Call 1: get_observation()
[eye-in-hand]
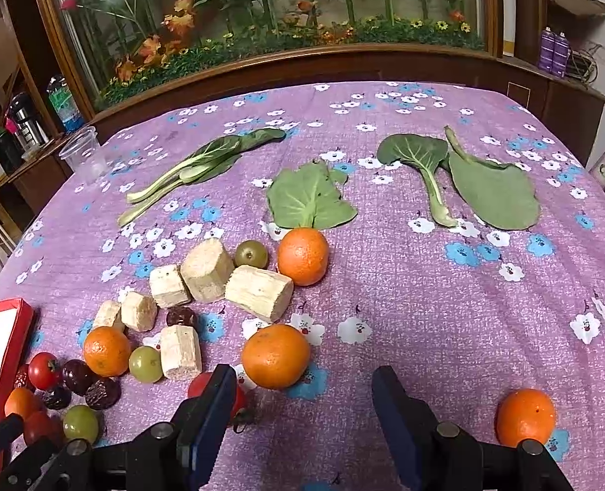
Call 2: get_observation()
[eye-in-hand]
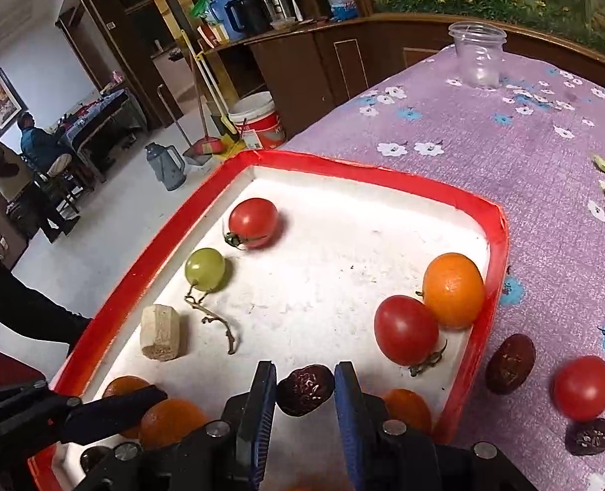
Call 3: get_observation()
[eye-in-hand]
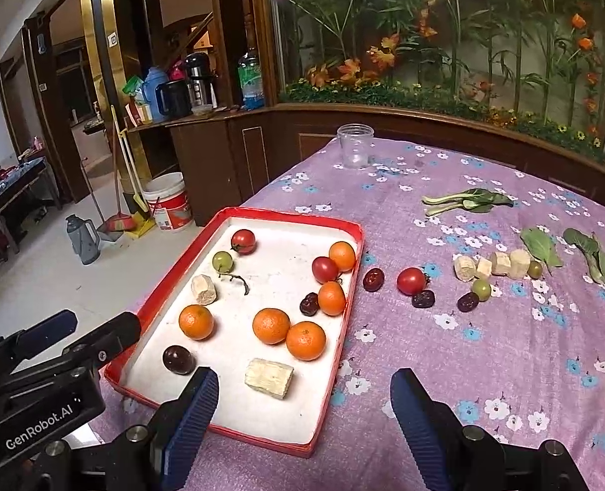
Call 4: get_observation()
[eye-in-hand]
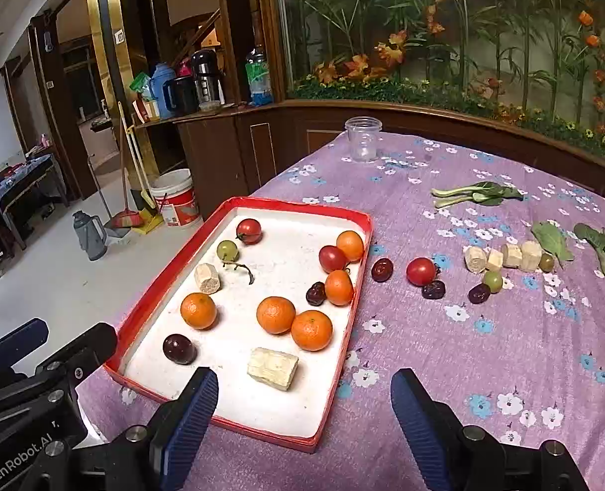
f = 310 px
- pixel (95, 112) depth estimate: 401.6 centimetres
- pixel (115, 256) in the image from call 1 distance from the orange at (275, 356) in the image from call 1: 22.4 centimetres
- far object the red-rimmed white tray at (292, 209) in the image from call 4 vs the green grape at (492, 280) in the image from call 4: the red-rimmed white tray
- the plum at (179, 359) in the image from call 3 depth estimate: 24.6 centimetres
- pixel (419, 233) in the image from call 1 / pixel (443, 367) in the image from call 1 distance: 10.9 centimetres
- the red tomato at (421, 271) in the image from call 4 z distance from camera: 31.1 centimetres
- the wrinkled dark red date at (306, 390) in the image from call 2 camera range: 11.3 centimetres
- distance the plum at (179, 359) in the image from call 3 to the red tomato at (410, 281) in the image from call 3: 25.2 centimetres
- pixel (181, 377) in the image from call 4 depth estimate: 23.9 centimetres
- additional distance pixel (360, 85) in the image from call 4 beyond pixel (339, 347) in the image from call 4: 106.6 centimetres
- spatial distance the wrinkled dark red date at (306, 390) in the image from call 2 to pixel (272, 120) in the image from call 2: 181.2 centimetres
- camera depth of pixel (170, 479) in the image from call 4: 5.6 centimetres
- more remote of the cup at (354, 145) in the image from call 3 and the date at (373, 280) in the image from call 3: the cup
